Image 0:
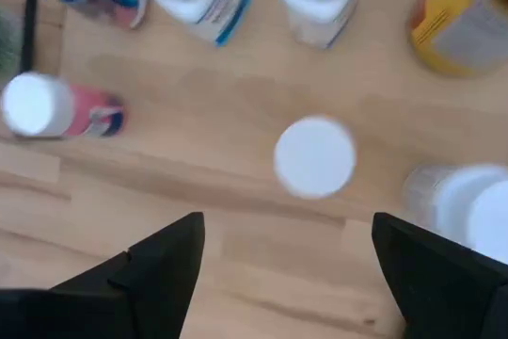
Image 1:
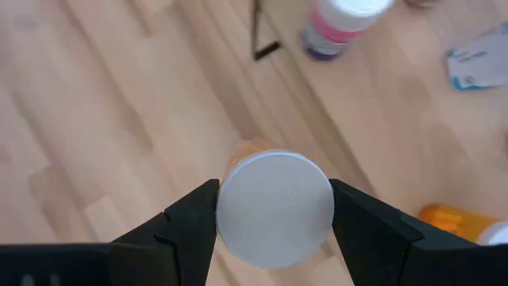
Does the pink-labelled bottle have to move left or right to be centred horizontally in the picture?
Left.
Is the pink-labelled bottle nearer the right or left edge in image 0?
Left.
